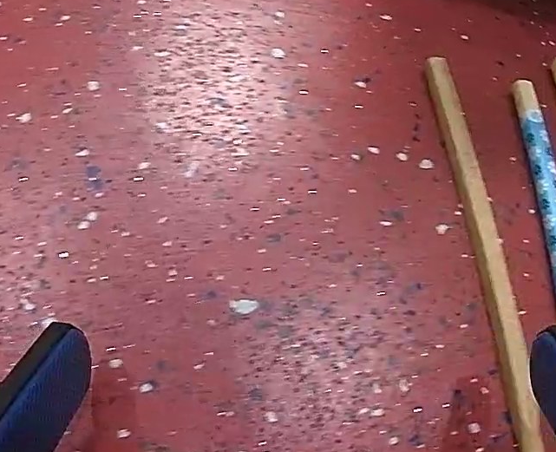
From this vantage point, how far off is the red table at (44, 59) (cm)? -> 16.3
